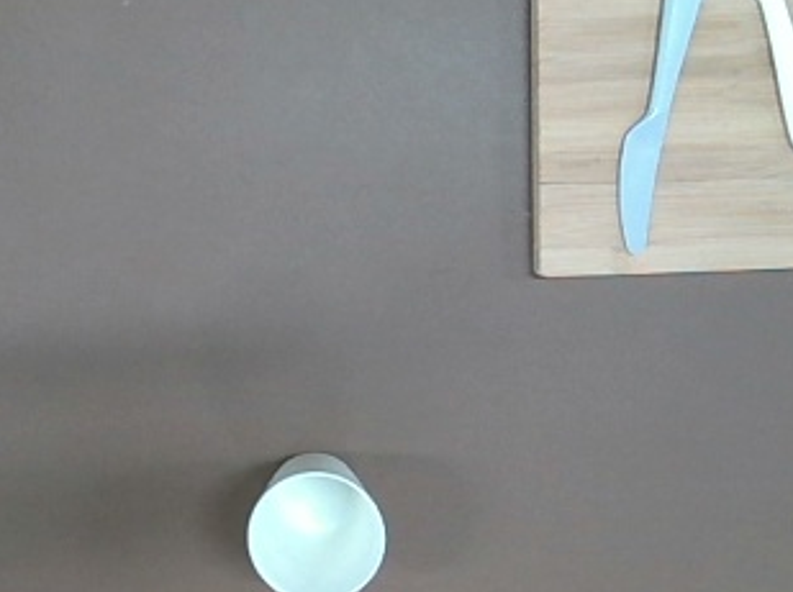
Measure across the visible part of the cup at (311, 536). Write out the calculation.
Physical size ≈ 7.7 cm
Edge pixels: (265, 583), (363, 485)
Apparent size = sqrt((363 - 265)^2 + (583 - 485)^2) = 139 px
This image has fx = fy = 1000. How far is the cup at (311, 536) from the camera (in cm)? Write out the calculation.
Distance from the camera = focal length * physical size / apparent size = 1000 * 7.7 / 139 = 55.4 cm
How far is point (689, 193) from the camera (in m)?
0.58
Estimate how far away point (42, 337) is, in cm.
61.6
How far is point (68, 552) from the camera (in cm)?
63.9
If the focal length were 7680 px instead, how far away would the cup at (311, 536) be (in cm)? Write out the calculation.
Distance from the camera = focal length * physical size / apparent size = 7680 * 7.7 / 139 = 425.4 cm
